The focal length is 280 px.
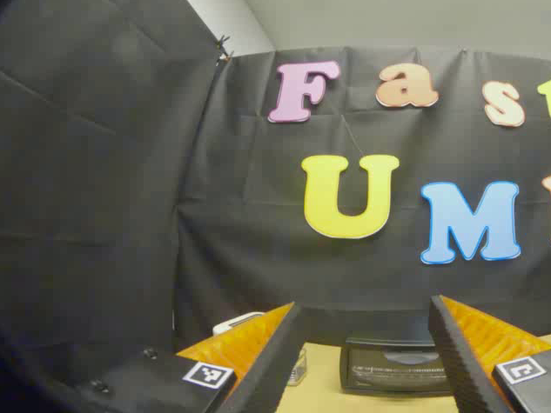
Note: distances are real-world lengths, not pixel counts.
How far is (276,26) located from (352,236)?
2.505 m

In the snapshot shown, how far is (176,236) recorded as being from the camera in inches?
42.11

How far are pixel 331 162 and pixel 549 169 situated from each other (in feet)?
2.893

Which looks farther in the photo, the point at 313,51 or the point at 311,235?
the point at 313,51

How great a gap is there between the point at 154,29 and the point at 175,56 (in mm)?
196

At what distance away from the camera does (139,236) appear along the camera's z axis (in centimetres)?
90.9

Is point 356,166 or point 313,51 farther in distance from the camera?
point 313,51

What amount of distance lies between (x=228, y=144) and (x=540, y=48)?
8.897 feet

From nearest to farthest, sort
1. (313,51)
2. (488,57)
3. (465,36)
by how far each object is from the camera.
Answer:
(488,57) → (313,51) → (465,36)

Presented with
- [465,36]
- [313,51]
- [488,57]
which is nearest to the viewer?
[488,57]

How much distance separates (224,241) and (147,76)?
81.2 centimetres

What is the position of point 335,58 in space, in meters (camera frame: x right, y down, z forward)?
(0.250, -0.819, 1.162)

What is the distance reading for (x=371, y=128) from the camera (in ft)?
3.260

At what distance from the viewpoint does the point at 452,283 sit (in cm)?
75.7

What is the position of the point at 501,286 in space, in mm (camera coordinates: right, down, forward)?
(721, 345, 673)

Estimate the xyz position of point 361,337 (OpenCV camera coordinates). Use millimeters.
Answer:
(173, 355, 564)

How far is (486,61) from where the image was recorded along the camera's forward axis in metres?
0.847

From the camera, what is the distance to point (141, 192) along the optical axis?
940mm

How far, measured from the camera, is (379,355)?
20.05 inches

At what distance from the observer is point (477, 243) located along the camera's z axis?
74.8 centimetres

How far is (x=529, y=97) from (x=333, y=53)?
3.262 ft

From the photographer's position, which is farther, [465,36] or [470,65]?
[465,36]

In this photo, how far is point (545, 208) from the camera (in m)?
0.646
